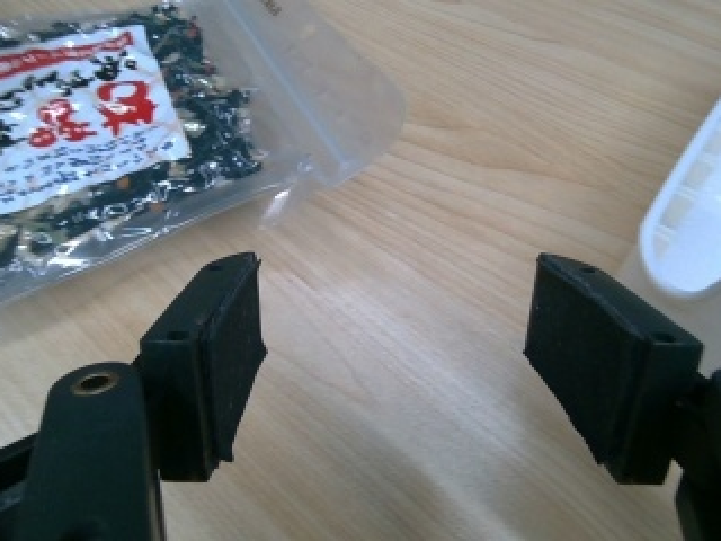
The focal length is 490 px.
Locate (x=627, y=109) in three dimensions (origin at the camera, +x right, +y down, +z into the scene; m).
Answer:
(0.129, -0.078, 0.237)

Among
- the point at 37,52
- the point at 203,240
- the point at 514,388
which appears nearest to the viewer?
the point at 514,388

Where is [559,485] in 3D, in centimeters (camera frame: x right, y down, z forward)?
(5.6, 6.0, 13.7)

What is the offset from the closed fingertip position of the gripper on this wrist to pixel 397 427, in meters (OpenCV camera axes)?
(0.004, 0.039, 0.031)

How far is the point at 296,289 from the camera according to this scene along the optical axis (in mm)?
168

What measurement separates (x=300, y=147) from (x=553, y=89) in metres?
0.131

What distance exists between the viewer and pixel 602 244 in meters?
0.187

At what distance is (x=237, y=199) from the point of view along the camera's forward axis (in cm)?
18.9

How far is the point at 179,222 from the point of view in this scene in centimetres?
17.3

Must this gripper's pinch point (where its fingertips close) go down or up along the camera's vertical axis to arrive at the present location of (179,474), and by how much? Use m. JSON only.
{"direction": "down", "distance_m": 0.024}

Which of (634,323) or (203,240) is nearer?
(634,323)

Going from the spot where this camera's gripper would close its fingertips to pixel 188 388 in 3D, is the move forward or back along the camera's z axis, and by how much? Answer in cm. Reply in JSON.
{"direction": "back", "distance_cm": 4.3}

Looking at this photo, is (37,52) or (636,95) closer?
(37,52)

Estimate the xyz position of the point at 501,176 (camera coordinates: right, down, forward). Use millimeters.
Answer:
(59, -39, 205)

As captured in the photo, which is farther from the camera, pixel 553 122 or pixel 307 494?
pixel 553 122

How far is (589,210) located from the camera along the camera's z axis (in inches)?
7.74

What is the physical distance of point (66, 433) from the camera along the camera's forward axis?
0.187 feet

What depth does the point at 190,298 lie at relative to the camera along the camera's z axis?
0.081 m

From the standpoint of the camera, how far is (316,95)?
0.229 meters

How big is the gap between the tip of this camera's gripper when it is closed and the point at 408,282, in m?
0.061

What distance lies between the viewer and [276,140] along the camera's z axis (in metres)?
0.210

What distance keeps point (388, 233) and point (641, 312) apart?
4.47 inches

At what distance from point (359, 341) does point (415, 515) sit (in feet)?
0.174

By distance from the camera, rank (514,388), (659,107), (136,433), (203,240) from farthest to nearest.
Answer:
(659,107), (203,240), (514,388), (136,433)

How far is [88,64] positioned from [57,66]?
0.041 ft

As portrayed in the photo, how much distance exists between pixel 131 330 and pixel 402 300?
89 mm

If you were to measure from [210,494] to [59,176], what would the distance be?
0.392 feet
